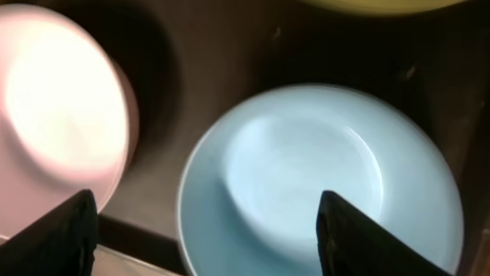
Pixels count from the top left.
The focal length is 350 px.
(1) Which side would I find the light blue bowl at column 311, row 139 on relative to my fingers, left or right? Tell me briefly.
Solution: Right, as far as I can tell.
(2) What's the approach distance from the fingertips to the light blue bowl? Tell me briefly.
Solution: Looks like 9.8 centimeters.
